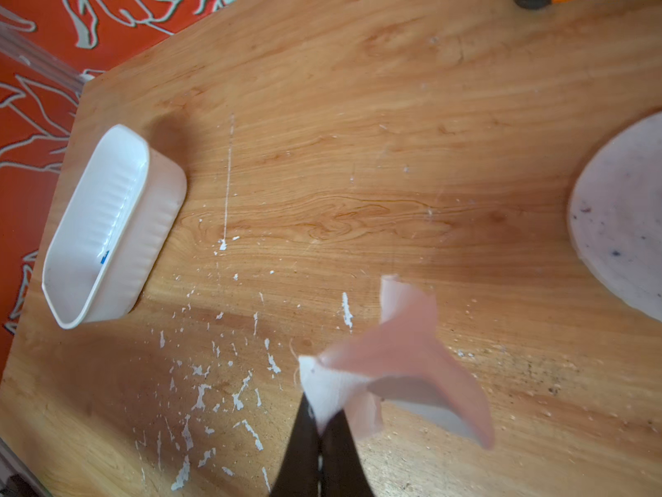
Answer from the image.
In this image, the depth of the surface at column 616, row 92 is roughly 0.191 m.
The depth at the surface at column 51, row 328 is 0.485 m.
The Euclidean distance from the surface at column 448, row 321 to the surface at column 51, row 328 measures 0.657 m.
The estimated depth of the surface at column 58, row 18 from the camera is 0.522 m.
Compared with the surface at column 240, row 269, the surface at column 59, row 199 is farther from the lens by 0.273 m.
